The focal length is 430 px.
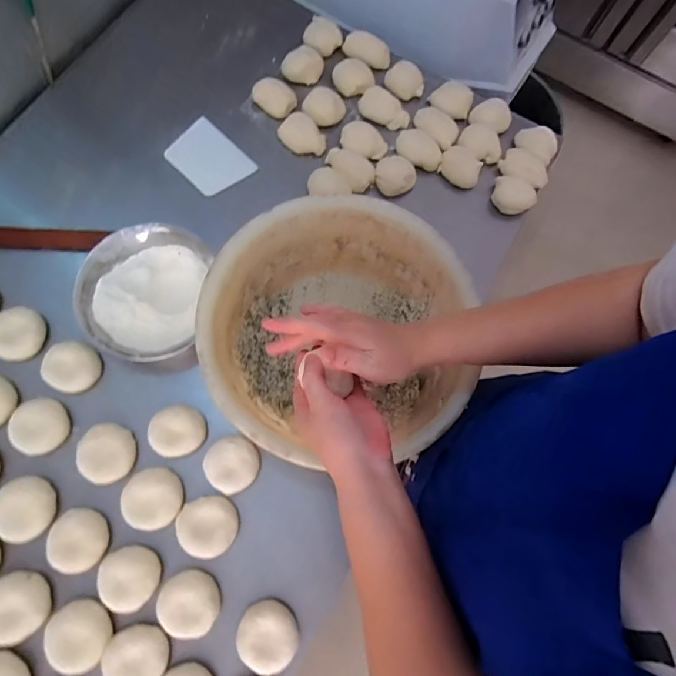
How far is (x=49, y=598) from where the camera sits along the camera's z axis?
1.655 ft

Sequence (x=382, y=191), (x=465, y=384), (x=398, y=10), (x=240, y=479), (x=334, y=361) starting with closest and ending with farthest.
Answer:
(x=334, y=361), (x=465, y=384), (x=240, y=479), (x=382, y=191), (x=398, y=10)

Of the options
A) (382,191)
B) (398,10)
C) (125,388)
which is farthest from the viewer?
(398,10)

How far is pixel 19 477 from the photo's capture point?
0.538 meters

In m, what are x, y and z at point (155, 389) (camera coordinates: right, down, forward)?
(-0.256, 0.072, 0.603)

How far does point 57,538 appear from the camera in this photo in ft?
1.667

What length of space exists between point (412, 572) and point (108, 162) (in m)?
0.793

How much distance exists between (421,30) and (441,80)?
0.792ft

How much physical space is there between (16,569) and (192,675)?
24.2 centimetres

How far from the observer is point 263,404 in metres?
0.550

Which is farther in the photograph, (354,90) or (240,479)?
(354,90)

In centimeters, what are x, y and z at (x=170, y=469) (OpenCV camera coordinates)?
(-21.8, 17.1, 55.9)

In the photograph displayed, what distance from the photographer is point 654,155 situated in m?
1.759

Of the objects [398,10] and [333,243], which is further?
[398,10]

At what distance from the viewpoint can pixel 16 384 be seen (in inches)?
22.76

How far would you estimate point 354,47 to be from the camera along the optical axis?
2.473ft

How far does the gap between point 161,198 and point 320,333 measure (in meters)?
0.526

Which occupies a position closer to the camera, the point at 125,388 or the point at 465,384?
the point at 465,384

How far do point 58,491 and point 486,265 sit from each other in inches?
28.49

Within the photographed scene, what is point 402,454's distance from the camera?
47.5cm

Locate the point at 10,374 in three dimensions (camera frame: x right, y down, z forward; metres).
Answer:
(-0.443, 0.049, 0.583)

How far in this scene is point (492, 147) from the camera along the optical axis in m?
0.718

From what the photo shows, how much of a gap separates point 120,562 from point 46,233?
46.3cm
